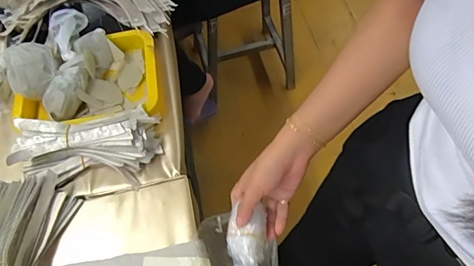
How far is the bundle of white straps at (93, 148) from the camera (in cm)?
63.7
